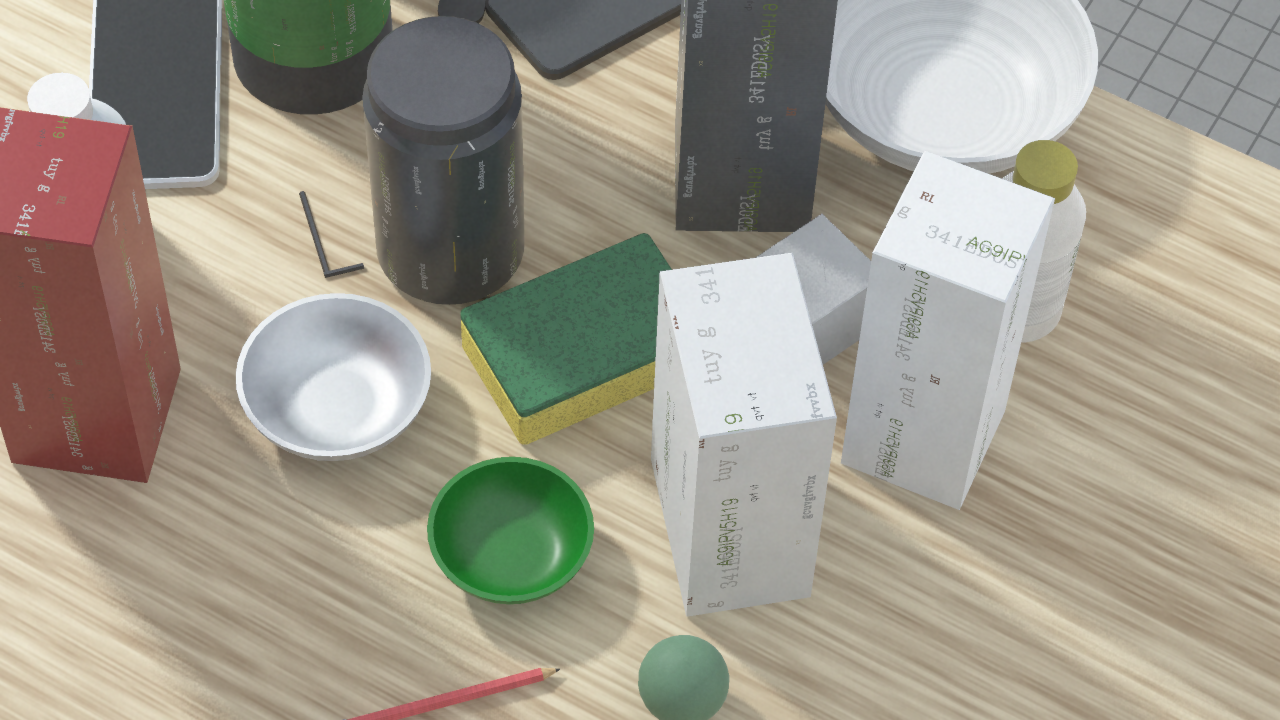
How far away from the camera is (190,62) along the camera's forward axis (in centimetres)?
157.9

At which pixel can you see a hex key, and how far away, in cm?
[319,244], 152.1 cm

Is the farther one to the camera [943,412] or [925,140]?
[925,140]

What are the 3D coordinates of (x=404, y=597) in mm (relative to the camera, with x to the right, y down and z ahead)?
(-114, 115, 1410)

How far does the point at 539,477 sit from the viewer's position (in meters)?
1.428

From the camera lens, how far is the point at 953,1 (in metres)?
1.602

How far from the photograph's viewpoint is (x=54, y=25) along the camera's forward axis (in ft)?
5.255

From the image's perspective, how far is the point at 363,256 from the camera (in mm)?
1521

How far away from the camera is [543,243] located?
5.013 feet

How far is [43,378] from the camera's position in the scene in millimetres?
1374

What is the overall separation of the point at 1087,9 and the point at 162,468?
4.034 ft

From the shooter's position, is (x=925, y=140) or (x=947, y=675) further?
(x=925, y=140)

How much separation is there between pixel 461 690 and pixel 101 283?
25.7 cm

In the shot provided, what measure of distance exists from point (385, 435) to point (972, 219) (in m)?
0.312

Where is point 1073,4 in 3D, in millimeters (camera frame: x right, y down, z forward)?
(232, -190, 1562)

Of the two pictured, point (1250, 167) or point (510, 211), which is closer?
point (510, 211)

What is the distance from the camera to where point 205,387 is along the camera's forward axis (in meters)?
1.474

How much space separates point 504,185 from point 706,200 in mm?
125

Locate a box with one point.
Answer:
(740, 432)
